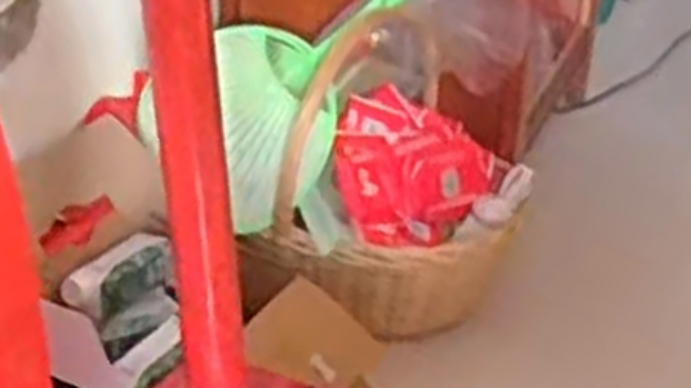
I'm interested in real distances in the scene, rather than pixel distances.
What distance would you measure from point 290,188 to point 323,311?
0.501 ft

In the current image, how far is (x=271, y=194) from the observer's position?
4.339 feet

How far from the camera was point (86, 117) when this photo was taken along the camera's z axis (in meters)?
1.216

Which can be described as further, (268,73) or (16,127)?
(268,73)

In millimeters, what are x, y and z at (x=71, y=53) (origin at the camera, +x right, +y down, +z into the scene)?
(-292, -150, 1258)

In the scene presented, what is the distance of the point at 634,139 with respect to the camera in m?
1.942

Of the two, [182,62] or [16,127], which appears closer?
[182,62]

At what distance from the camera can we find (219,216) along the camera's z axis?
1.945ft

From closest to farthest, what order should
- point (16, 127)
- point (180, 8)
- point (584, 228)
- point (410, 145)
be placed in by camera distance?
1. point (180, 8)
2. point (16, 127)
3. point (410, 145)
4. point (584, 228)

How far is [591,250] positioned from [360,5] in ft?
2.029

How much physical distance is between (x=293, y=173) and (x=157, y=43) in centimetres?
77.3

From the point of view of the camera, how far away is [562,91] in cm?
194.5

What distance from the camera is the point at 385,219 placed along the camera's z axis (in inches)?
52.12

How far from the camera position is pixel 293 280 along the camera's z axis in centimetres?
125.7

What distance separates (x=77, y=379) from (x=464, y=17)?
0.638 meters

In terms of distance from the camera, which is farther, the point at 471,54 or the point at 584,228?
the point at 584,228

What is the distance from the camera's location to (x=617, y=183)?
1.898 meters

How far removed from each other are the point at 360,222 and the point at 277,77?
0.671 ft

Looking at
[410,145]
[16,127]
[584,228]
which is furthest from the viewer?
[584,228]

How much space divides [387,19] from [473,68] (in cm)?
12.5

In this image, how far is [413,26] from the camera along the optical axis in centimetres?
141.1

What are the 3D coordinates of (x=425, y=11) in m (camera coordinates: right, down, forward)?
(0.092, -0.211, 1.402)

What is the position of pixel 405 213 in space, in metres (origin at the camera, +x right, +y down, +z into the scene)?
(0.066, 0.022, 1.339)
